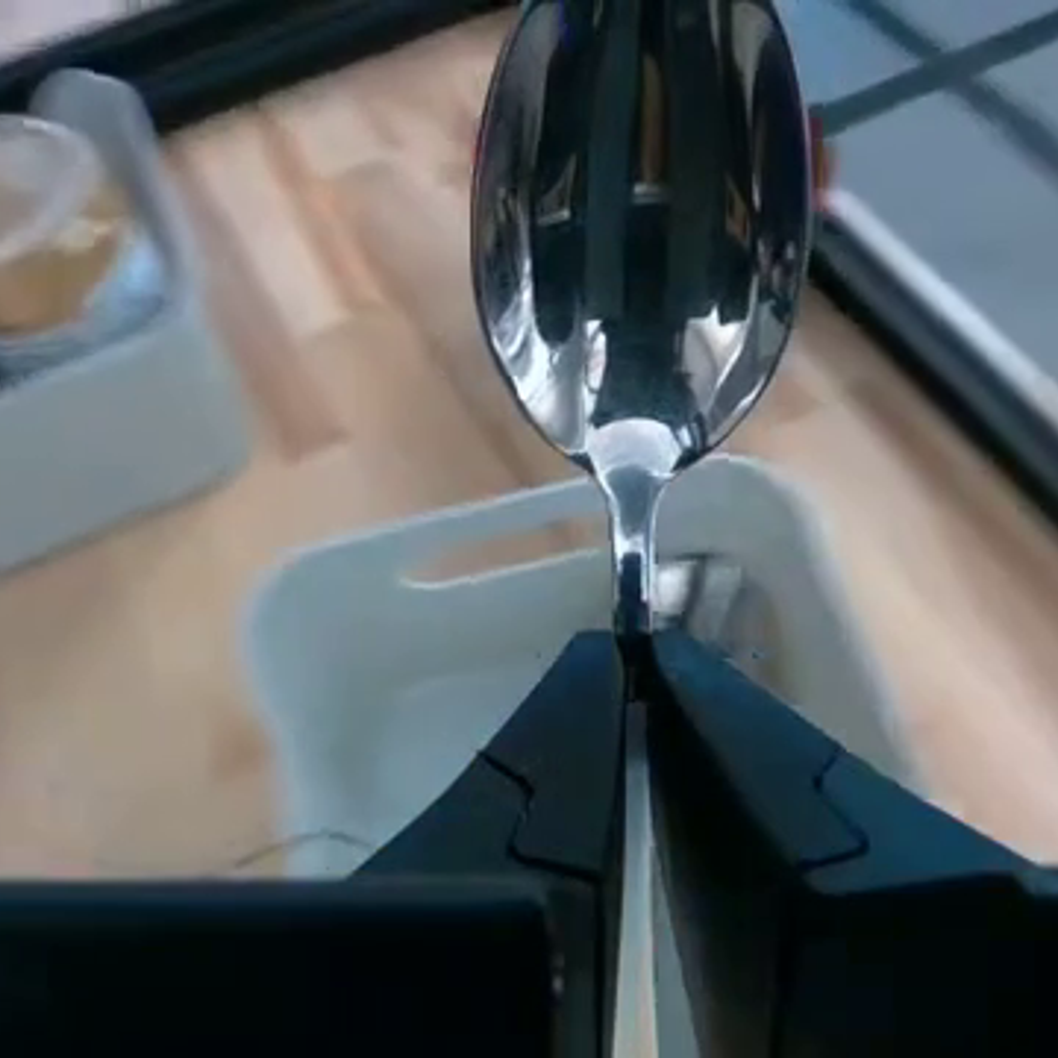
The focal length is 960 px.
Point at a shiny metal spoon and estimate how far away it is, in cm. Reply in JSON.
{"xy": [645, 145], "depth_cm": 10.7}
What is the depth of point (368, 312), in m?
0.38
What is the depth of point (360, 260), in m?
0.39
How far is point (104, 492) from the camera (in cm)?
31.3
